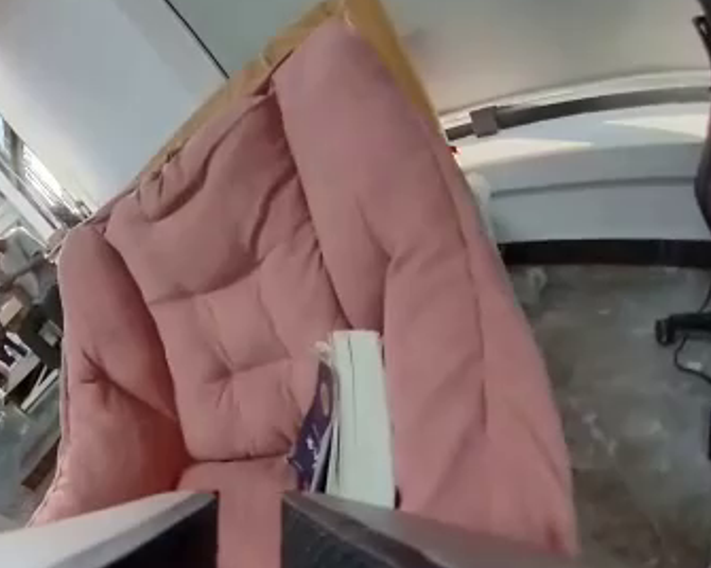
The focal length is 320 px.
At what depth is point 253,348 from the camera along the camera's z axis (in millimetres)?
435

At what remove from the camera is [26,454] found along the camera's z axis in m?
1.09

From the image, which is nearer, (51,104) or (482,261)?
(482,261)

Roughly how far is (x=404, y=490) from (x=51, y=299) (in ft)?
7.57

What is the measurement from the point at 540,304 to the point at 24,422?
3.03 meters

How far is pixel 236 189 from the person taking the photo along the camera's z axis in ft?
1.29

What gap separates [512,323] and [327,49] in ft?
1.06

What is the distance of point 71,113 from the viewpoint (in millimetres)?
1472

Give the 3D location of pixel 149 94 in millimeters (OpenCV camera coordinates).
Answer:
(-886, -949, 1234)

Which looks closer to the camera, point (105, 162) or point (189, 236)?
point (189, 236)

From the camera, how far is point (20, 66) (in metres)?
1.24

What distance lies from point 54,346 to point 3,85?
2.25 m

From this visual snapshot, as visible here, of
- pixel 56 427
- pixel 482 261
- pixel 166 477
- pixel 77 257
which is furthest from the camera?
pixel 56 427

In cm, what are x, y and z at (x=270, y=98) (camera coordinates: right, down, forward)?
(-9.4, -24.1, 38.7)

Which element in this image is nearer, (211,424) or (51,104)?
(211,424)

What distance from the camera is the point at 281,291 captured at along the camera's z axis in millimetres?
409

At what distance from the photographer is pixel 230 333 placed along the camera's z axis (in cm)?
44.2

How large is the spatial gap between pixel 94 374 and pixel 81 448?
125 mm

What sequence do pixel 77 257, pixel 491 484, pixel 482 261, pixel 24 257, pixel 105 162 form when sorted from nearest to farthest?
pixel 491 484 < pixel 482 261 < pixel 77 257 < pixel 24 257 < pixel 105 162

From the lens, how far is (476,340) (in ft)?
0.67

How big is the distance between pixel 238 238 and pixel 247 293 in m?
0.08

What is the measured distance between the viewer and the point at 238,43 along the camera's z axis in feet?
3.77

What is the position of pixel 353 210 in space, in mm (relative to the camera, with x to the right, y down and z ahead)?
(-1, -67, 307)
